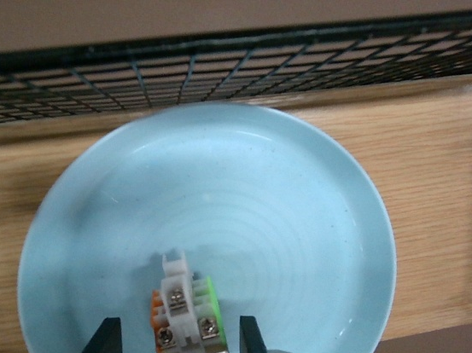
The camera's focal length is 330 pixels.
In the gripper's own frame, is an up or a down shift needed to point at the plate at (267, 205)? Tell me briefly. Shift up.
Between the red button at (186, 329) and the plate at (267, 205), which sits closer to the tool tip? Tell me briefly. That's the red button.
